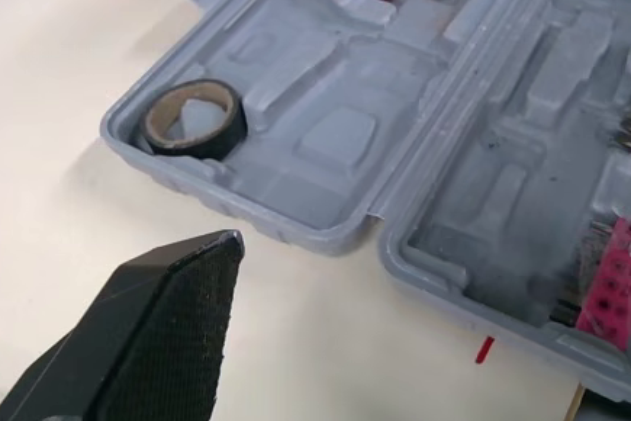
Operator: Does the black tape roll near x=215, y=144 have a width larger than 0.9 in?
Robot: yes
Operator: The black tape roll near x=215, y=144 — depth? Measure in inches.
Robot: Estimated at 9 in.
